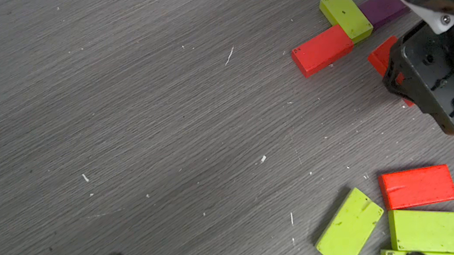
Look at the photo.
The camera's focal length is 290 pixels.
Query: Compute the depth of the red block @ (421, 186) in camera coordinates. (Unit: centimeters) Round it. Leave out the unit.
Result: 25
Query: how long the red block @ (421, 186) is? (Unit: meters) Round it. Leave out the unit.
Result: 0.06
